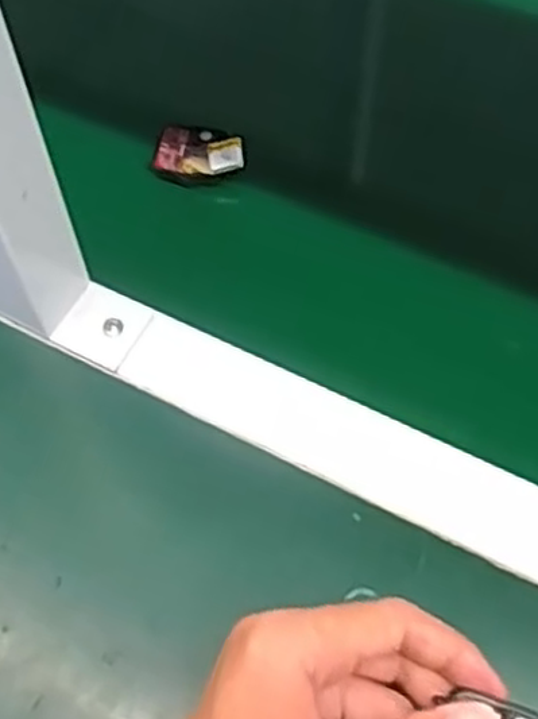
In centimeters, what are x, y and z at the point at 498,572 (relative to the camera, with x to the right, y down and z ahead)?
(9.8, 9.0, 39.4)

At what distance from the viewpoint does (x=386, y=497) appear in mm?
416

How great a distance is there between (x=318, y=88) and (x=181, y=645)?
52.0cm

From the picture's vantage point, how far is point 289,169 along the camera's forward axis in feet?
2.56

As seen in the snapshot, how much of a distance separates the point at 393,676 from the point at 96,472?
0.515 ft

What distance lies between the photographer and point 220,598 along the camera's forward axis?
390 millimetres

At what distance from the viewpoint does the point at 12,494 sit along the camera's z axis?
0.41 meters

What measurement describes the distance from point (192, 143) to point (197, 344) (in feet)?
0.42

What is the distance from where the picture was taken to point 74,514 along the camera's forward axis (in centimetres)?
40.5

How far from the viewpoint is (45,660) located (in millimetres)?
379

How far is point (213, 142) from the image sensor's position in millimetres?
487

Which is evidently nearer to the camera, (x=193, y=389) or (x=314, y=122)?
(x=193, y=389)

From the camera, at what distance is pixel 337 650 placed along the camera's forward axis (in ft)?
1.04

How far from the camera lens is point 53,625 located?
15.15 inches

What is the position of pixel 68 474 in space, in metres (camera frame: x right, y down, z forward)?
(-0.093, 0.052, 0.412)

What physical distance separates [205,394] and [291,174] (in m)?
0.40

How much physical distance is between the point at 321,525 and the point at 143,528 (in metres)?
0.08

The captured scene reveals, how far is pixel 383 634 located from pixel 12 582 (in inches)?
6.55

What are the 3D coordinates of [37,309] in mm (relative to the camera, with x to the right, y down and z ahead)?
(-113, -24, 422)
